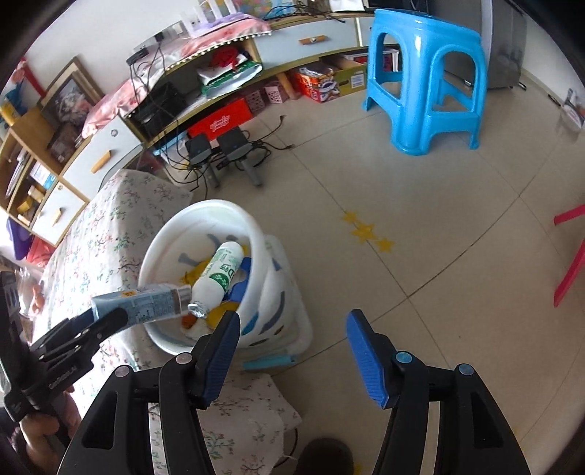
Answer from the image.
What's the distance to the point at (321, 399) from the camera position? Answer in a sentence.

The point at (321, 399) sits about 407mm away.

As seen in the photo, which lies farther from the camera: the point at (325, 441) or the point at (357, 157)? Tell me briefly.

Farther: the point at (357, 157)

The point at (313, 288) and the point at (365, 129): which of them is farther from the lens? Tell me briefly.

Farther: the point at (365, 129)

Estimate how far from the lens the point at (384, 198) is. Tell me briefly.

Maybe 556mm.

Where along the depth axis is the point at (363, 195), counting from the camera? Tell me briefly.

Roughly 575mm from the viewpoint.

